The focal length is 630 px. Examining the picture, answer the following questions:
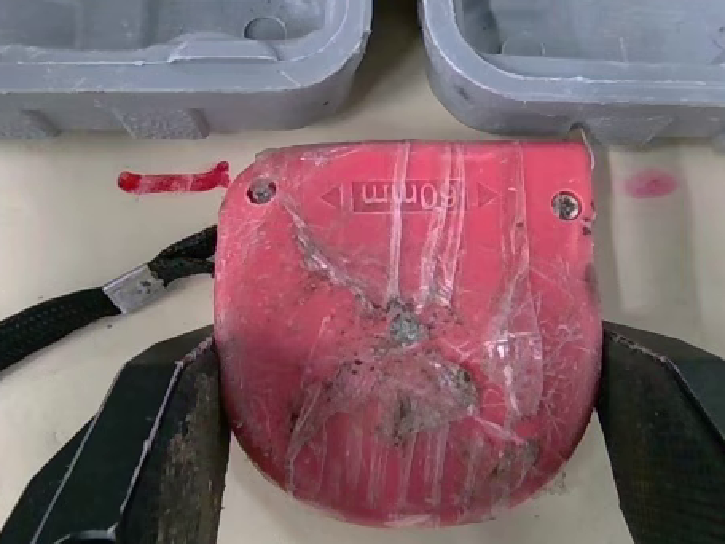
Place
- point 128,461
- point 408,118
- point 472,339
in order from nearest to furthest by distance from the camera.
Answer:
point 128,461
point 472,339
point 408,118

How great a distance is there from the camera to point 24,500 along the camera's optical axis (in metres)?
0.06

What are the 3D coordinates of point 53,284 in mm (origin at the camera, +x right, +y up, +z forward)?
(-50, -2, 100)

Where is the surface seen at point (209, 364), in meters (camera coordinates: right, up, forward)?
(-0.021, -0.013, 0.086)

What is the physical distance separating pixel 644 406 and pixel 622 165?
48 millimetres

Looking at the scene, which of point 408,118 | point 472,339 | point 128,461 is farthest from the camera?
point 408,118

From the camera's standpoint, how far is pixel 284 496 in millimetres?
92

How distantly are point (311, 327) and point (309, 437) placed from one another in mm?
15

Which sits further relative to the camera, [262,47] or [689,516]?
[262,47]

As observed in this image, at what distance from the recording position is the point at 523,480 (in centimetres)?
8.4

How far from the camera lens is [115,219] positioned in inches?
4.05

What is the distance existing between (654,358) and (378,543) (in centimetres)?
4.7

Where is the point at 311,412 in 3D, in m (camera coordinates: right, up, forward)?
(-0.007, -0.019, 0.084)

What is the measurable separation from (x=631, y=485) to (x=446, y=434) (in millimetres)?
27

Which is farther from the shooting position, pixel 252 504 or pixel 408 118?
pixel 408 118

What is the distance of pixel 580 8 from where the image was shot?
0.380 ft

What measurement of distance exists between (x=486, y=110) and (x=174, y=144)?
0.05 meters

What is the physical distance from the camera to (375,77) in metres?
0.12

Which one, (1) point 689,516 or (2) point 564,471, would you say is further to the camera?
(2) point 564,471

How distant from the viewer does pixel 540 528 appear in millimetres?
91

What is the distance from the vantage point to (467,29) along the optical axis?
0.363 ft

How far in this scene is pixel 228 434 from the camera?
0.09m

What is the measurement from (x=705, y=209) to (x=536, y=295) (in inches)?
1.71
